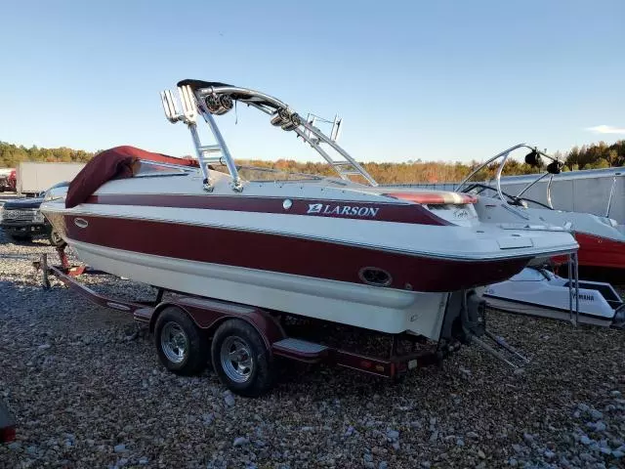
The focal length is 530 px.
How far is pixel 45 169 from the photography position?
26344 mm

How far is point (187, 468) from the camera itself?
10.5 feet

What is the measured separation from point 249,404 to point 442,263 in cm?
188

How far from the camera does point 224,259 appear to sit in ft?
14.7

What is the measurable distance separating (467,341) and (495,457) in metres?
0.91

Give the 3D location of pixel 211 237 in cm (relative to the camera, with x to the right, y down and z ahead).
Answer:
(-87, 3, 452)

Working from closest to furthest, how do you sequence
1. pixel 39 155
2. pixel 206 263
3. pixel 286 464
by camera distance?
1. pixel 286 464
2. pixel 206 263
3. pixel 39 155

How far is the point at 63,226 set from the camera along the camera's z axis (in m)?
6.51

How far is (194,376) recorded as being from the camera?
465cm

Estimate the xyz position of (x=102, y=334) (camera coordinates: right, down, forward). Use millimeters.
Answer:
(-2336, 1111, 5844)

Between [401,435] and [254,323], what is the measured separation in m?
1.36

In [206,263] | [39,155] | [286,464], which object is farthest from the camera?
[39,155]

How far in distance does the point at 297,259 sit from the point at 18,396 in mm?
2497

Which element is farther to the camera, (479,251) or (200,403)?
(200,403)

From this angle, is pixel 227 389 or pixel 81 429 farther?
pixel 227 389

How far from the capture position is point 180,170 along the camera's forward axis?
5.26 meters

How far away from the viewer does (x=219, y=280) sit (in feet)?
15.2

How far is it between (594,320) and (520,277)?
1018 mm

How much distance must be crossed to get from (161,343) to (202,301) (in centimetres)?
60

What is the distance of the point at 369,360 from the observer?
3.81 metres

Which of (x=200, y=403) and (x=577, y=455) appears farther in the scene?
(x=200, y=403)

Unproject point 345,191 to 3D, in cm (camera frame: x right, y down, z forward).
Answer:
(24, -31, 387)

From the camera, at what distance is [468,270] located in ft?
11.3
